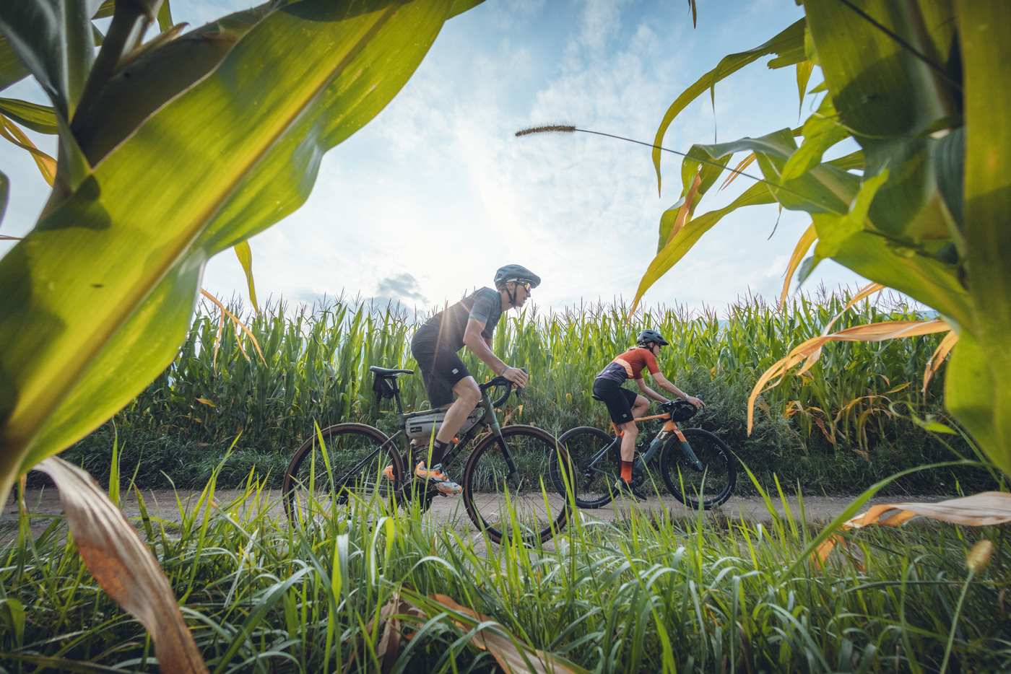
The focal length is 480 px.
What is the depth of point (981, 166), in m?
0.883
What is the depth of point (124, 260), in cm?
93.1
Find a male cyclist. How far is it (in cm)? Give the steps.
Position in the image: (453, 370)
Endpoints: (419, 477), (505, 265)
Size in the image = √((505 − 419)² + (477 − 265)²) = 229 px
Actual size ≈ 157.3 cm
Depth = focal length × actual size / size in the image = 480 × 157.3 / 229 = 329.7 cm
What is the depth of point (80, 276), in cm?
91.2
